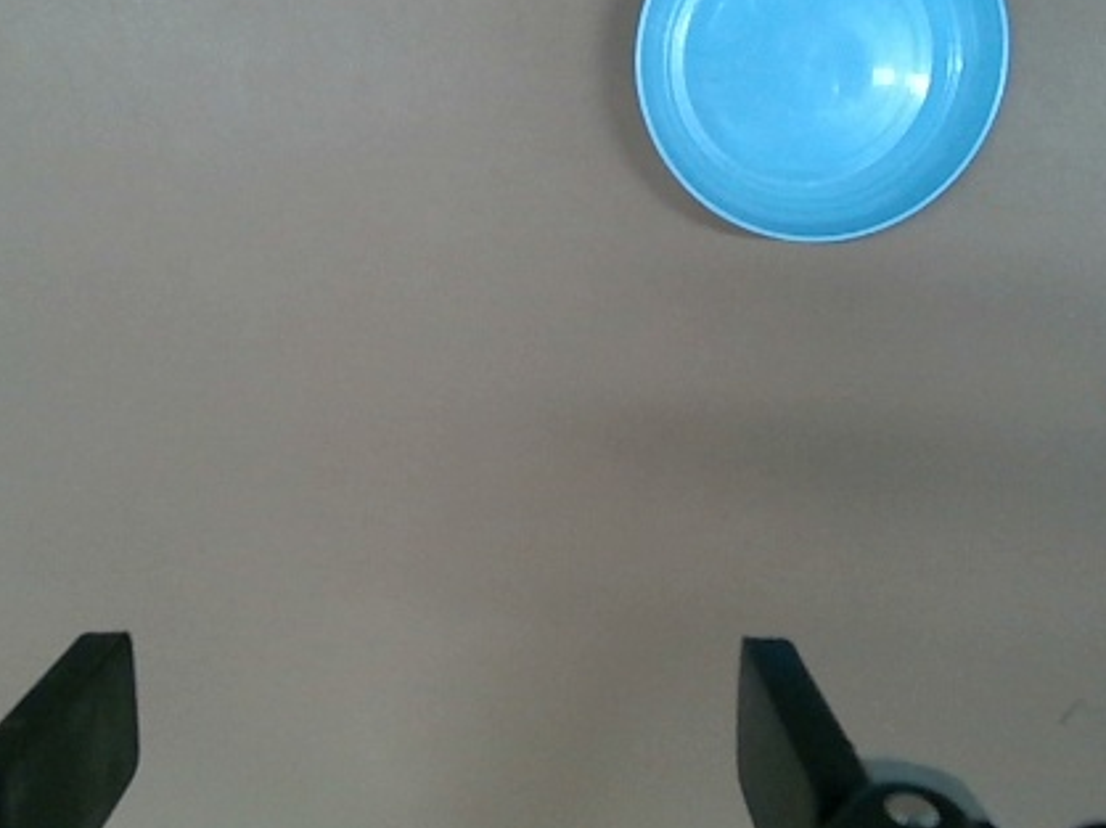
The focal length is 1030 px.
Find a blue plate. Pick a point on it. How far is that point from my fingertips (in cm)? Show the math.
Where the fingertips would meet: pixel (436, 695), depth ≈ 16.4 cm
Blue plate: pixel (821, 48), depth ≈ 56.8 cm
Ahead = object depth - fingertip depth = 56.8 - 16.4 = 40.4 cm
Right of the fingertips ≈ 18.9 cm
Down from the fingertips ≈ -20.6 cm
Total distance = sqrt(ahead^2 + right^2 + down^2) = sqrt(40.4^2 + 18.9^2 + (-20.6)^2) = 49.1 cm
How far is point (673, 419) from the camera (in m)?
0.61
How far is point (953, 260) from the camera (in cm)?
59.0
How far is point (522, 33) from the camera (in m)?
0.58
